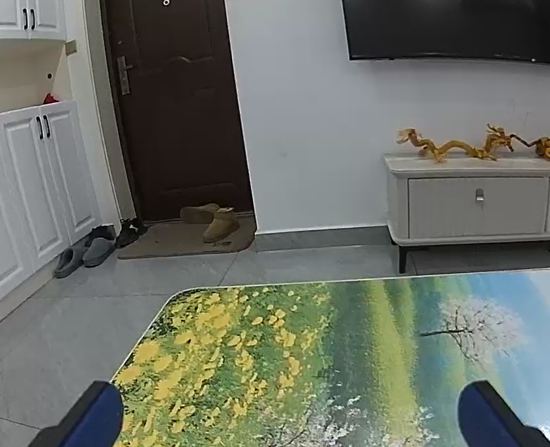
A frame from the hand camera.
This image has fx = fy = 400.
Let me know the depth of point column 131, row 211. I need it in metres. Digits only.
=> 2.56
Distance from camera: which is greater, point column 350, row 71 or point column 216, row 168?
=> point column 216, row 168
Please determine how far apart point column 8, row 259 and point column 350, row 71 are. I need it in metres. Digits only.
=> 1.77
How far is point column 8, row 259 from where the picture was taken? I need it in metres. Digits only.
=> 1.63
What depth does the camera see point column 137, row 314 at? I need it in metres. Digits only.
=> 1.49
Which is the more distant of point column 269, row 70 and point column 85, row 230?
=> point column 85, row 230
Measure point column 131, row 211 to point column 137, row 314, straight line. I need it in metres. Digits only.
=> 1.22
